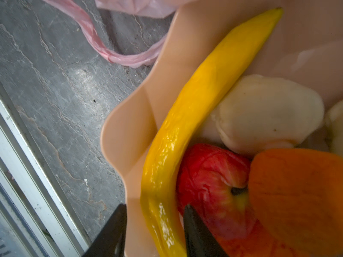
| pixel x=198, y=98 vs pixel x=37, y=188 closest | Pixel x=198, y=98 |
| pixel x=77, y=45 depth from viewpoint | 5.4 inches |
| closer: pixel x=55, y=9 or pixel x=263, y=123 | Pixel x=263, y=123 |
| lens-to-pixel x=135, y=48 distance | 5.6 inches |
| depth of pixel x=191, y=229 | 3.2 inches |
